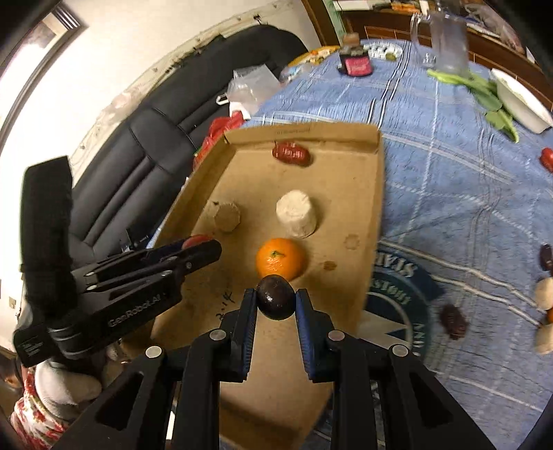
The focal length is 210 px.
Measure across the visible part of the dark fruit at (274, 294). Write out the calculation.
True size ≈ 2.7 cm
Opposite edges: (273, 274), (277, 320)
Apparent size = √((277 - 273)² + (320 - 274)²) = 46 px
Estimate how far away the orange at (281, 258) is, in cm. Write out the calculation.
True size ≈ 4.1 cm
Opposite edges: (255, 256), (306, 261)
Apparent size = √((306 - 255)² + (261 - 256)²) = 51 px
Distance = focal length · true size / apparent size = 210 · 4.1 / 51 = 16.9 cm
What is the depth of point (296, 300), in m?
0.111
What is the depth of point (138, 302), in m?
0.087
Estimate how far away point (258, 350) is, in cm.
15.8
